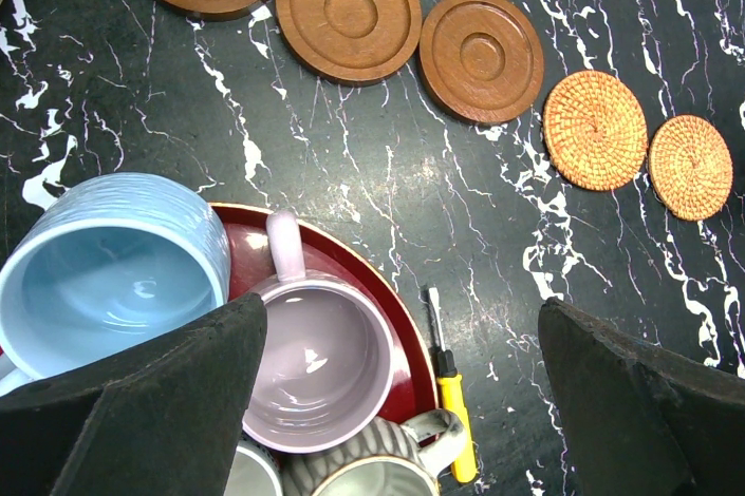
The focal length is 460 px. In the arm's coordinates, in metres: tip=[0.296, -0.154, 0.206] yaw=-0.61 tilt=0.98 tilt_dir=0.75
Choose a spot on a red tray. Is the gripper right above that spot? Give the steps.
Red tray: pixel (331, 258)
Spot straight below the gripper: (347, 293)
Error right in the picture: about 0.001 m
Error up in the picture: about 0.023 m
Picture right, in the arm's axes = (cos(yaw), sin(yaw)) = (cos(-0.61), sin(-0.61)) = (0.820, -0.573)
Picture up, in the arm's axes = (-sin(yaw), cos(yaw)) = (0.573, 0.820)
Move = error right * picture right + error up * picture up = 0.001 * (0.820, -0.573) + 0.023 * (0.573, 0.820) = (0.014, 0.018) m
New position = tip + move = (0.296, -0.154) + (0.014, 0.018) = (0.310, -0.136) m
Length of the move = sqrt(0.014^2 + 0.018^2) = 0.023 m
Lined up (within 0.02 m)? 0.023 >= 0.02, so no
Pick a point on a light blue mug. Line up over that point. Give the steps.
Light blue mug: pixel (115, 271)
Spot straight below the gripper: (347, 293)
Error right in the picture: about -0.129 m
Error up in the picture: about 0.012 m
Picture right, in the arm's axes = (cos(yaw), sin(yaw)) = (cos(-0.61), sin(-0.61)) = (0.820, -0.573)
Picture up, in the arm's axes = (-sin(yaw), cos(yaw)) = (0.573, 0.820)
Move = error right * picture right + error up * picture up = -0.129 * (0.820, -0.573) + 0.012 * (0.573, 0.820) = (-0.099, 0.084) m
New position = tip + move = (0.296, -0.154) + (-0.099, 0.084) = (0.197, -0.070) m
Length of the move = sqrt((-0.099)^2 + 0.084^2) = 0.130 m
Lined up before moving (within 0.02 m)? 0.130 >= 0.02, so no
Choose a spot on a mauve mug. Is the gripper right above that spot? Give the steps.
Mauve mug: pixel (324, 374)
Spot straight below the gripper: (347, 293)
Error right in the picture: about -0.006 m
Error up in the picture: about -0.051 m
Picture right, in the arm's axes = (cos(yaw), sin(yaw)) = (cos(-0.61), sin(-0.61)) = (0.820, -0.573)
Picture up, in the arm's axes = (-sin(yaw), cos(yaw)) = (0.573, 0.820)
Move = error right * picture right + error up * picture up = -0.006 * (0.820, -0.573) + (-0.051) * (0.573, 0.820) = (-0.034, -0.038) m
New position = tip + move = (0.296, -0.154) + (-0.034, -0.038) = (0.262, -0.192) m
Length of the move = sqrt((-0.034)^2 + (-0.038)^2) = 0.051 m
Lined up (within 0.02 m)? 0.051 >= 0.02, so no
